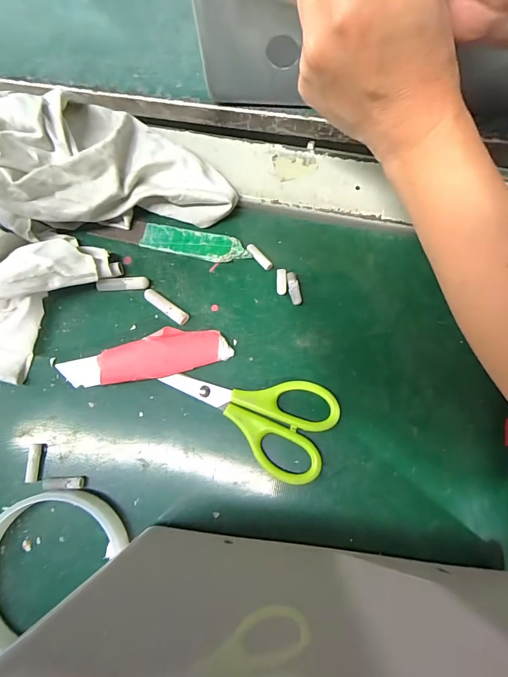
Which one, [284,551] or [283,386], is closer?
[284,551]

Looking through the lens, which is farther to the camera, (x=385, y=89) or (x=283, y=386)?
(x=283, y=386)

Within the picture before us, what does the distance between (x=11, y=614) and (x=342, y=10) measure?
337 mm

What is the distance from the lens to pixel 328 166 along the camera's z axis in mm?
256

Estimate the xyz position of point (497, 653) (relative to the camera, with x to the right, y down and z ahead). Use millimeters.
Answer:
(76, 99, 115)

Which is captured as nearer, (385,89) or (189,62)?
(385,89)

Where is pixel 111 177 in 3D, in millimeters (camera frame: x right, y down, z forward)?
(-91, -103, 234)

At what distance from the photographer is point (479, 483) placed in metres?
0.210

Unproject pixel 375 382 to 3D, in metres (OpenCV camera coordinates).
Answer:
(0.074, 0.027, 0.223)

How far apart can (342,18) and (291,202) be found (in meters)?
0.110

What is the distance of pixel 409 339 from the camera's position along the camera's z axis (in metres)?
0.230

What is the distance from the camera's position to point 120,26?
0.321 m

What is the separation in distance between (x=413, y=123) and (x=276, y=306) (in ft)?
0.398

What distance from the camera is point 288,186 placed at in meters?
0.253

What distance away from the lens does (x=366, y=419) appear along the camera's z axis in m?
0.219

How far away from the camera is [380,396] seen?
220 millimetres

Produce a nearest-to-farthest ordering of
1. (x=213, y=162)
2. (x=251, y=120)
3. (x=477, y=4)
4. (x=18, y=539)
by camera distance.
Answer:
(x=477, y=4) → (x=18, y=539) → (x=213, y=162) → (x=251, y=120)

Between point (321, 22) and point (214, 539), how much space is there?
9.85 inches

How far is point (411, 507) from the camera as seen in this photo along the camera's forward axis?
0.208 m

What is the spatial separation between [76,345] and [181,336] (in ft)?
0.244

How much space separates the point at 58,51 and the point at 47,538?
379mm

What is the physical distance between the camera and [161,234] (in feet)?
0.840

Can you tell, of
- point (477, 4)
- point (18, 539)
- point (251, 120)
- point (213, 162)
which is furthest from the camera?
point (251, 120)
